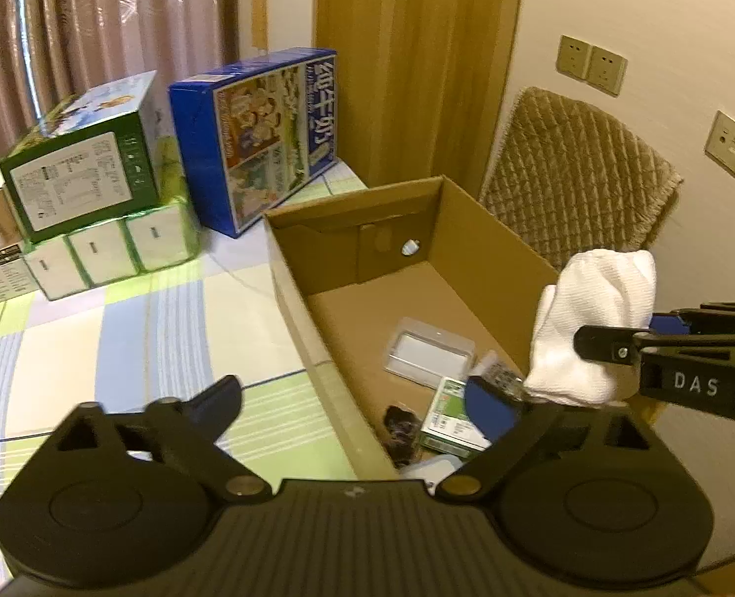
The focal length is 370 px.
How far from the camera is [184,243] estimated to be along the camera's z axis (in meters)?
0.44

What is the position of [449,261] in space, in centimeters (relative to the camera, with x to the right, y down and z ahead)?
(10.2, -4.5, 45.0)

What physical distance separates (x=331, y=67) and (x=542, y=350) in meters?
0.55

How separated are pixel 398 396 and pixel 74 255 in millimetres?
439

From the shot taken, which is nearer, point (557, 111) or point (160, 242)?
point (160, 242)

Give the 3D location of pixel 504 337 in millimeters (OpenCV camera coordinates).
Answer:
(153, 43, 395)

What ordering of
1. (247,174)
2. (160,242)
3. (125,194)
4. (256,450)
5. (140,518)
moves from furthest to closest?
1. (247,174)
2. (160,242)
3. (125,194)
4. (256,450)
5. (140,518)

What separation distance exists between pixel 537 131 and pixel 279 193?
0.56m

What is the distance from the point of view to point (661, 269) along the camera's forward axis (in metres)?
0.57

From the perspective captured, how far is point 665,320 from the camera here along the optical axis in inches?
6.33

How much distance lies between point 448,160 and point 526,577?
3.065 ft

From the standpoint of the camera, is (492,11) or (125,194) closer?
(125,194)

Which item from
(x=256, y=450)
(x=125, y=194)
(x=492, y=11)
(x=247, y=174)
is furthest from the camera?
(x=492, y=11)

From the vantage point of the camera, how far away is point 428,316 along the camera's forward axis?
0.43 meters

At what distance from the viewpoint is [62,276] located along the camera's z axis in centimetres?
37.7

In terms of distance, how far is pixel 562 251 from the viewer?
714 mm

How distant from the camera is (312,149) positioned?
0.58 metres

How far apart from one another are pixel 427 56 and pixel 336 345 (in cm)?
62.0

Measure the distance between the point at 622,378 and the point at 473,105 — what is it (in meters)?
0.81

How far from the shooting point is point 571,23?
0.53 meters

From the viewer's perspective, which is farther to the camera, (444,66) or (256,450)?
(444,66)

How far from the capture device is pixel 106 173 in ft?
1.09

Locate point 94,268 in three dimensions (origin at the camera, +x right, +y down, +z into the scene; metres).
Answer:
(-0.367, -0.039, 0.400)
